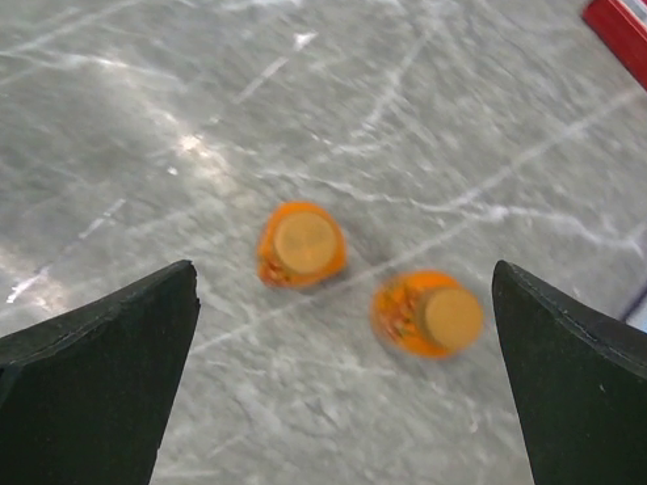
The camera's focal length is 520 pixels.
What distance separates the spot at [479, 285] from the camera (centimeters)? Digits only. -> 44.7
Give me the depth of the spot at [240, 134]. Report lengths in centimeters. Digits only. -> 43.6
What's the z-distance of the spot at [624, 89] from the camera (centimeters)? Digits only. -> 48.1
